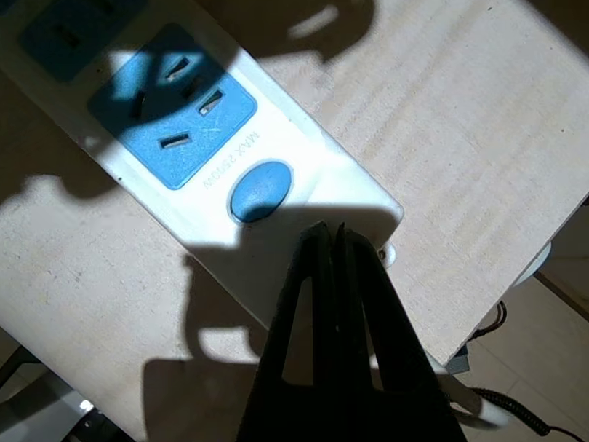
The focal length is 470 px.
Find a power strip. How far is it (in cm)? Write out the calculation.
Pixel: (230, 157)
Endpoints: (125, 189), (253, 58)
Apparent size = sqrt((253 - 125)^2 + (189 - 58)^2) = 183 px
Actual size ≈ 5.7 cm
Depth = focal length * actual size / apparent size = 470 * 5.7 / 183 = 14.6 cm
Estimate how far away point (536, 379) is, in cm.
98.2
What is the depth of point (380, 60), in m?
0.17
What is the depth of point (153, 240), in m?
0.17
